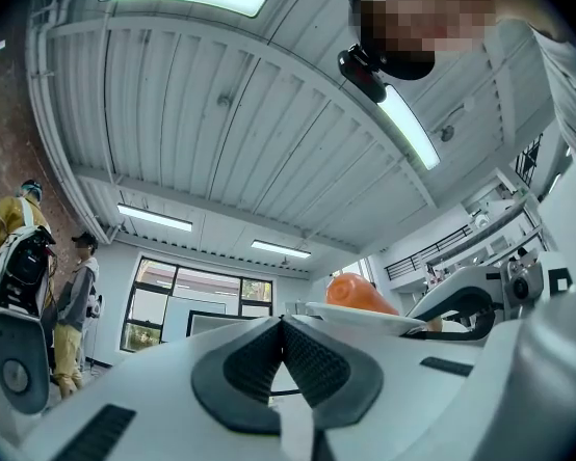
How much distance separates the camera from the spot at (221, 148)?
Close to 5.4 feet.

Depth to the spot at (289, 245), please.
About 11.7 feet.

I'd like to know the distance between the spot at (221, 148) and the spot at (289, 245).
Straight line: 8.1 feet.

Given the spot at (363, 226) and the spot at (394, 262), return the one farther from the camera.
That would be the spot at (394, 262).

